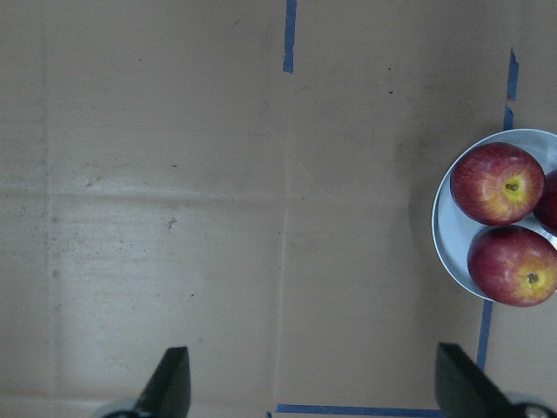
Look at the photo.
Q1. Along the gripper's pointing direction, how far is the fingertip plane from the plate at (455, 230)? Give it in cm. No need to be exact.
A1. The plate at (455, 230) is 27 centimetres ahead.

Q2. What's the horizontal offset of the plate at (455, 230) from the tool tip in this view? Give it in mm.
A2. Should be 172 millimetres to the right.

